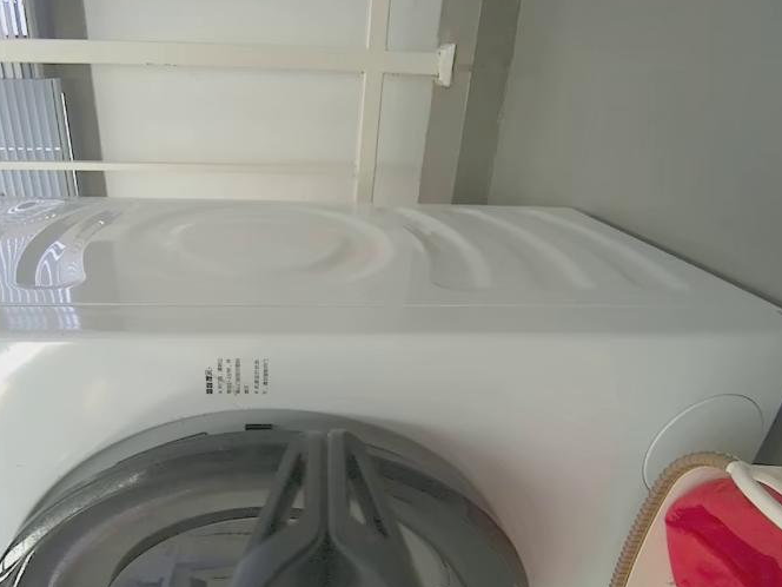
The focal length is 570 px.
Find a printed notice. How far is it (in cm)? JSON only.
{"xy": [238, 377], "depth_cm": 41.0}
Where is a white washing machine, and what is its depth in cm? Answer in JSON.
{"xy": [50, 381], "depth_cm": 40.5}
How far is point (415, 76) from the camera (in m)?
1.097
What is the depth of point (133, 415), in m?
0.423
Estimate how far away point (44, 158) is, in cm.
110.8
